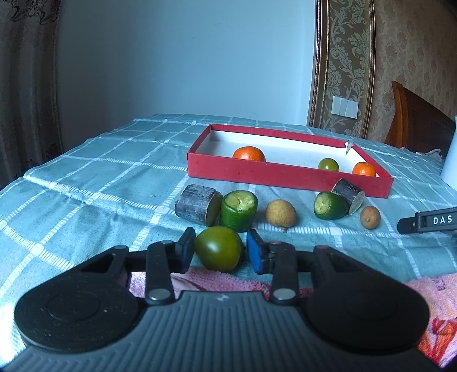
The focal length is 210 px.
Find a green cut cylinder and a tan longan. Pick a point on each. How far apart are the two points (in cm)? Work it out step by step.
Green cut cylinder: pixel (238, 210), depth ≈ 18.0 cm
Tan longan: pixel (280, 213), depth ≈ 19.0 cm
Offset in the image plane ≈ 4.0 cm
Depth offset = 19.0 - 18.0 = 1.0 cm
Total distance = sqrt(offset in the image plane^2 + depth offset^2) = sqrt(4.0^2 + 1.0^2) = 4.1 cm
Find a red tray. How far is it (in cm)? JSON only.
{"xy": [257, 173], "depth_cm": 26.8}
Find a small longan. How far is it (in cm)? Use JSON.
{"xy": [370, 217], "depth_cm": 19.2}
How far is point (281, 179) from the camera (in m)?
0.27
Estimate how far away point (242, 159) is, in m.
0.27
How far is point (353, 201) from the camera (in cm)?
21.1
